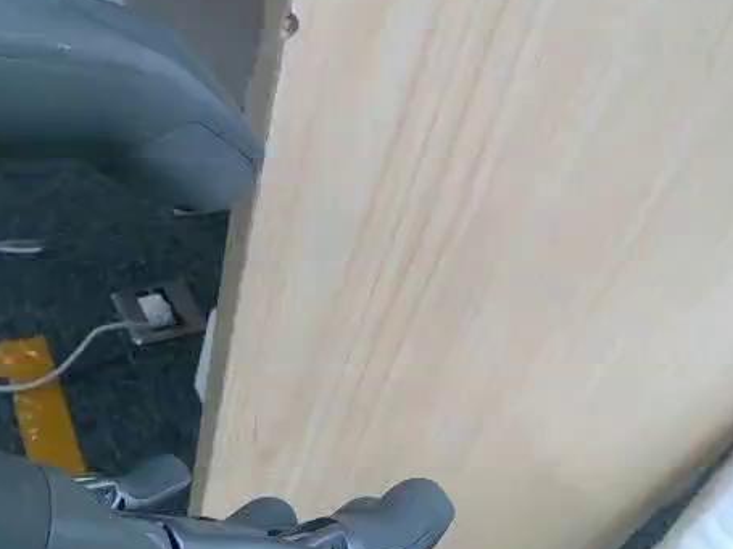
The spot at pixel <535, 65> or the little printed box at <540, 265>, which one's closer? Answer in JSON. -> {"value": null}
